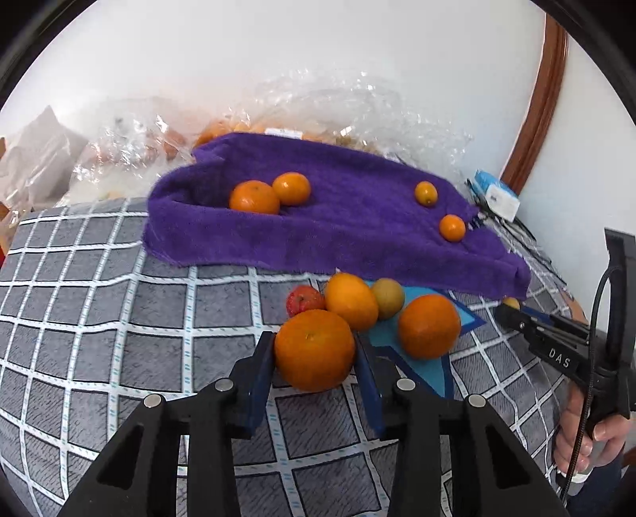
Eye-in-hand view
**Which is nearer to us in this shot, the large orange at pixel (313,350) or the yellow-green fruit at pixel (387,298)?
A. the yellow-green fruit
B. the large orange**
B

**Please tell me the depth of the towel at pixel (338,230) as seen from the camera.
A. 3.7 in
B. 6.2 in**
B

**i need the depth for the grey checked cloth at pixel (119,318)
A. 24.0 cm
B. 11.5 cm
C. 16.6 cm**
B

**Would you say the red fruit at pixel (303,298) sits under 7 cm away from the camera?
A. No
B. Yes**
A

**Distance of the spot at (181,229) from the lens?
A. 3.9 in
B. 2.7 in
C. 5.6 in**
C

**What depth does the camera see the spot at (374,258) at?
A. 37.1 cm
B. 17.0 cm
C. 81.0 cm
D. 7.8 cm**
B

